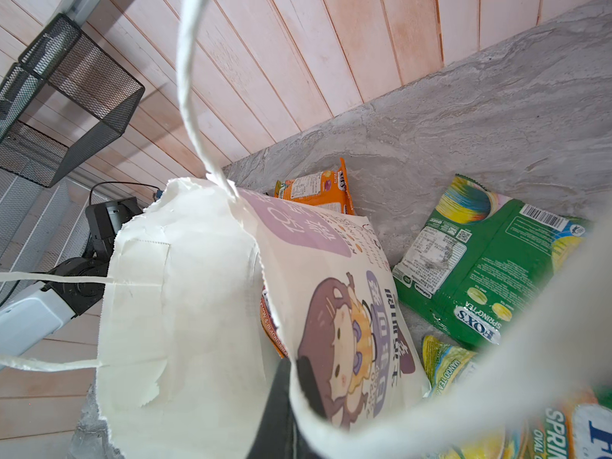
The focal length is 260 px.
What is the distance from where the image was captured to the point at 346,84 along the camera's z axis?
0.480 m

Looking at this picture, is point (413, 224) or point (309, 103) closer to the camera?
point (413, 224)

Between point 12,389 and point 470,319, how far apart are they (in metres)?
0.864

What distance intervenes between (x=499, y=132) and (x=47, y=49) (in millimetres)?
641

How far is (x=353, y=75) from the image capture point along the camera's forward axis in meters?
0.466

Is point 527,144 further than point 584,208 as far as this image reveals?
Yes

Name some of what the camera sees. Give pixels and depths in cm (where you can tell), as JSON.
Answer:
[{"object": "orange pouch", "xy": [317, 186], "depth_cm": 44.2}, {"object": "cartoon-girl wall", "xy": [341, 318]}]

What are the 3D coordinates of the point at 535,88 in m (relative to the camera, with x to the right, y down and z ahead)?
(0.306, -0.175, 0.354)

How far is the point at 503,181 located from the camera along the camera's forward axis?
33.2 cm

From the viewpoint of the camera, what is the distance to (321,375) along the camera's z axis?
94 mm

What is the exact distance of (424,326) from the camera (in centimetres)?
31.7

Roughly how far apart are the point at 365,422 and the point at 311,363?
0.169 ft

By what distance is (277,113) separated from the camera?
0.548 m

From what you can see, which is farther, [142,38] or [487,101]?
[142,38]

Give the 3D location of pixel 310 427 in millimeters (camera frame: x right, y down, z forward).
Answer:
(1, 46, 64)

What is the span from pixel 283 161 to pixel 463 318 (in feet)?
1.420

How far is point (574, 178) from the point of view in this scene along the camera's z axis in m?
0.298

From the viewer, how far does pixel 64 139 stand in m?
0.627
